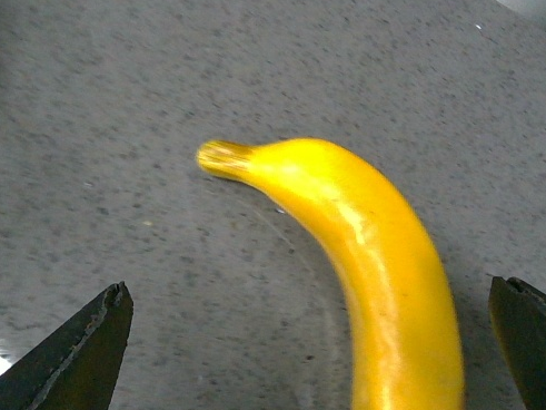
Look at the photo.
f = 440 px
Q: The point at [438, 187] vs the point at [437, 290]: is the first one farther from the camera?
A: Yes
Q: Let me know the depth of the banana at [384, 274]. Roughly is fine.
A: 16 cm
Q: Estimate, in the real 3D scene, the distance from the point at [438, 187] to the banana at [384, 274]. Roughly is fine.
A: 8 cm
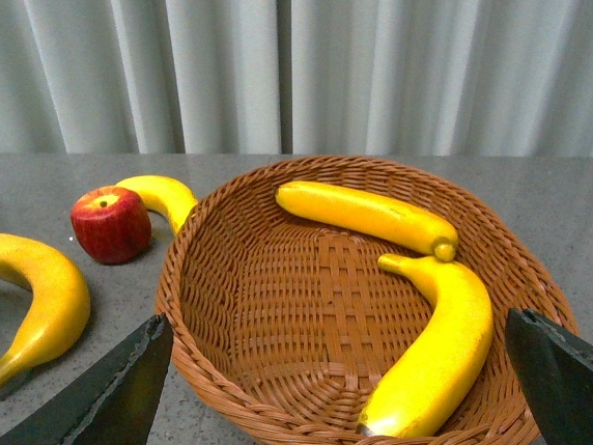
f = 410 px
Q: The point at [192, 436] vs the straight banana at [365, 217]: is the first one farther from the camera?
A: No
Q: Let me know the depth of the point at [129, 398]. Roughly is fine.
A: 8 cm
Q: Estimate, in the real 3D scene, the distance from the straight banana at [365, 217] to the curved banana at [438, 350]. Roughly is fine.
A: 17 cm
